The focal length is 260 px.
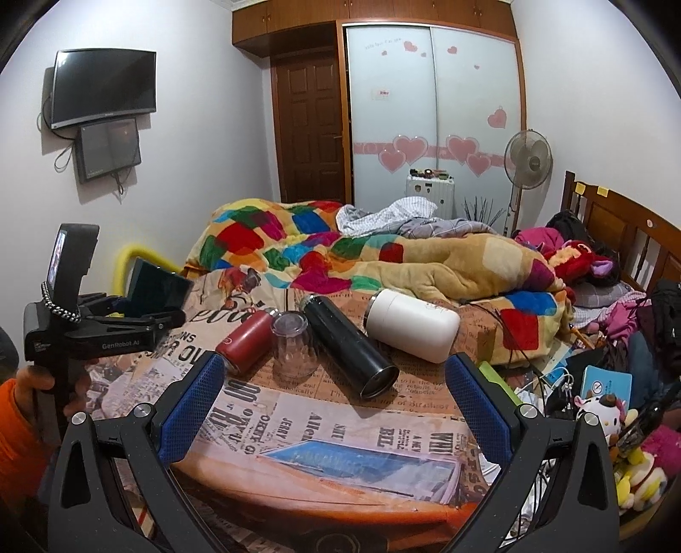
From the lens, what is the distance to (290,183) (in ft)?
9.472

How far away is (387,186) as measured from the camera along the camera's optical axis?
6.873 ft

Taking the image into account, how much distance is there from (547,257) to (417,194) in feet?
3.603

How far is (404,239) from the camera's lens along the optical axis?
2.785 feet

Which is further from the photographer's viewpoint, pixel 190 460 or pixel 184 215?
pixel 184 215

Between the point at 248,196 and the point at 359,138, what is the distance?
3.992 feet

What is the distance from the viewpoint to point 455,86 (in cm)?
149.4

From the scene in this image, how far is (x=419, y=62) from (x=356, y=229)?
5.553 feet

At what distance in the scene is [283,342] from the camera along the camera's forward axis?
35.0 centimetres

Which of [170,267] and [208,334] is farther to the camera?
[170,267]

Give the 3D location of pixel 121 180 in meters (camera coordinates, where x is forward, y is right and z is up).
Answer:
(1.015, -1.146, 0.551)

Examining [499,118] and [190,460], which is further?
[499,118]

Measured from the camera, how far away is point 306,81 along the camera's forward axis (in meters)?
2.228

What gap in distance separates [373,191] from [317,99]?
1286mm

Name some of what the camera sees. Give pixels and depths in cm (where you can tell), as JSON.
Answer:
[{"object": "newspaper-print table", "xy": [340, 459], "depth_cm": 26.5}, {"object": "white tumbler", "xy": [410, 325], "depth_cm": 35.9}, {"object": "black flask", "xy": [348, 343], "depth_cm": 35.1}, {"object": "clear glass", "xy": [290, 348]}, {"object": "patchwork blanket", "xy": [340, 255], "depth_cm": 90.0}, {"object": "red can", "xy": [245, 340], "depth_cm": 37.8}]

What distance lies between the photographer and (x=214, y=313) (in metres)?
0.531

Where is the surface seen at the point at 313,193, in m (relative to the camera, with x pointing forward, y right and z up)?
(2.889, -0.206, 1.005)

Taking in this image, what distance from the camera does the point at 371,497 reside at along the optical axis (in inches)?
8.58
